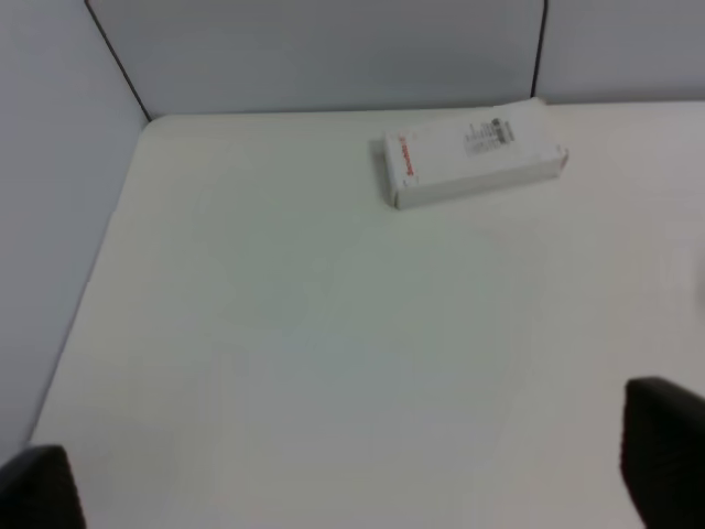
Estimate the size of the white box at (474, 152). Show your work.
Actual size ~ 14.9 cm
Edges: (387, 171), (551, 136)
Size in pixels = sqrt((551 - 387)**2 + (171 - 136)**2) = 168 px
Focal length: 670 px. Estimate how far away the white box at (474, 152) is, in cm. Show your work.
Depth = focal length * actual size / size in pixels = 670 * 14.9 / 168 = 59.4 cm
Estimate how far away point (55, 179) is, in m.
0.563
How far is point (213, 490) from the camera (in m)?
0.487
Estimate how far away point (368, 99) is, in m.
0.679
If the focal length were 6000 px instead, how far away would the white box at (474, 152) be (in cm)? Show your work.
Depth = focal length * actual size / size in pixels = 6000 * 14.9 / 168 = 532.1 cm
